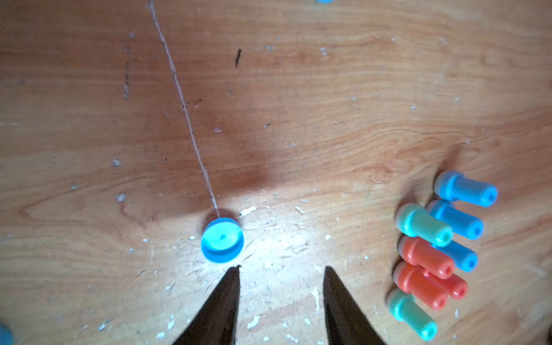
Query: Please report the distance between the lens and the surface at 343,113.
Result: Approximately 0.139 metres
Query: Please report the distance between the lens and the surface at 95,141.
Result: Approximately 0.098 metres
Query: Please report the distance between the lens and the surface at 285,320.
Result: Approximately 0.156 metres
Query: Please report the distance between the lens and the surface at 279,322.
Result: Approximately 0.154 metres
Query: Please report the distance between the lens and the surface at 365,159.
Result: Approximately 0.152 metres
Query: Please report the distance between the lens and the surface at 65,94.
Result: Approximately 0.091 metres
